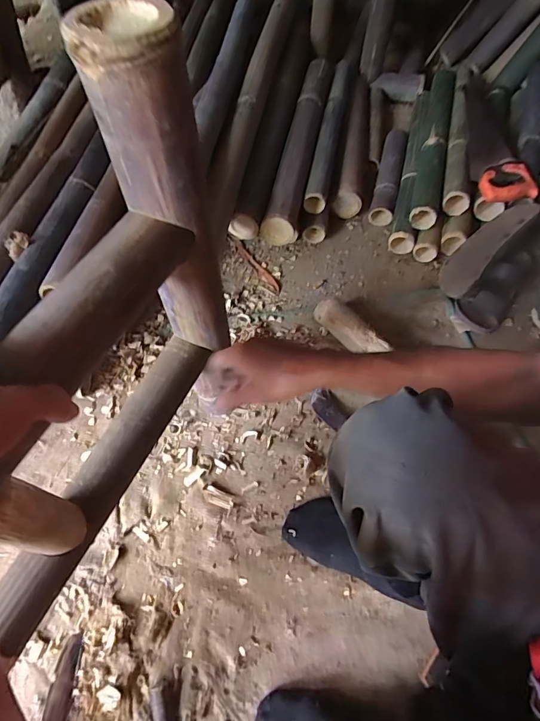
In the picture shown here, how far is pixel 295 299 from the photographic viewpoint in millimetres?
930

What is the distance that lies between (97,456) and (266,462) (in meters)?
0.33

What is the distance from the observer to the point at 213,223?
0.98 meters

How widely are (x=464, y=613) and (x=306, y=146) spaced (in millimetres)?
1000

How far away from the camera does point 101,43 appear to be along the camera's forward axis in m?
0.26

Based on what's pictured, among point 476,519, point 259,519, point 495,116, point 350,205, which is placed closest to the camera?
point 476,519

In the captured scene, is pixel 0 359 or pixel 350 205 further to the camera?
pixel 350 205

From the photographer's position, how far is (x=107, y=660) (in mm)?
586

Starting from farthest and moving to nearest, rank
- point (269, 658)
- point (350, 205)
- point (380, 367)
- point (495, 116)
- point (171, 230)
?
1. point (495, 116)
2. point (350, 205)
3. point (269, 658)
4. point (380, 367)
5. point (171, 230)

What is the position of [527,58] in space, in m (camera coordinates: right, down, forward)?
(0.752, -0.881, 1.202)

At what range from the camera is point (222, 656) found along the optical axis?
590 mm

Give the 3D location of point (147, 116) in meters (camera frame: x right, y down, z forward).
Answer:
(-0.091, -0.181, 0.305)

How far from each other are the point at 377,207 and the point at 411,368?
698 millimetres

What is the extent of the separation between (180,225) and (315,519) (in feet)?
1.65

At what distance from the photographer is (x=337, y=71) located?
4.078 feet

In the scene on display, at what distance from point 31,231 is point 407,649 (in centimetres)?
94.4

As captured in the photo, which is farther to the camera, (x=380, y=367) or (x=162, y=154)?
(x=380, y=367)

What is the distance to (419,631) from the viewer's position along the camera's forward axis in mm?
607

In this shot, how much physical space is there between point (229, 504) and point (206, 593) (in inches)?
5.36

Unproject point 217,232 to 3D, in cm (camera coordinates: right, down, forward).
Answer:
(-12.8, -31.1, 100.0)

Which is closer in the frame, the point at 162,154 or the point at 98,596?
the point at 162,154

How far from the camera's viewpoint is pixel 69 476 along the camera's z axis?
734 mm

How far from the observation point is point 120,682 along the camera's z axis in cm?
57.2
